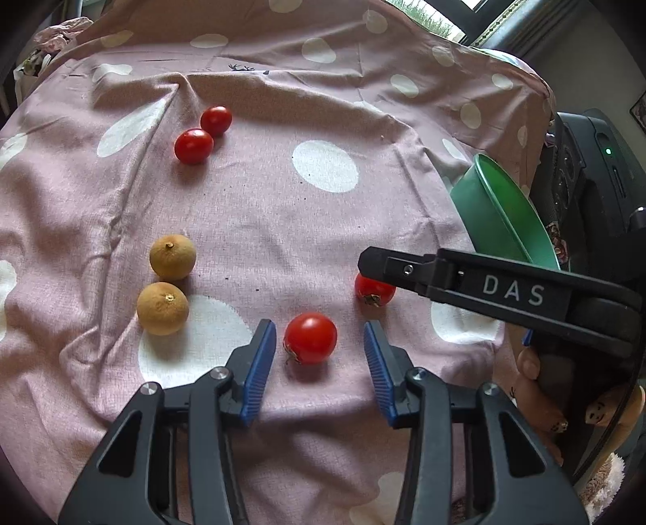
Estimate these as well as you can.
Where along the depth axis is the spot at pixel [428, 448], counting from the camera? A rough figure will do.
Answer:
4 centimeters.
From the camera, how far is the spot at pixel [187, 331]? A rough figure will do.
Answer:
11 centimeters.
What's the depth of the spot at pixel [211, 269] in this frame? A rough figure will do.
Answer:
13 centimeters.
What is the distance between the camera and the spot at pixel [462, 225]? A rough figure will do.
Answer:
21 centimeters.
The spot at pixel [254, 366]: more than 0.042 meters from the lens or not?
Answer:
Yes.
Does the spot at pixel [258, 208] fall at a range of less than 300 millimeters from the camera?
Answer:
Yes.
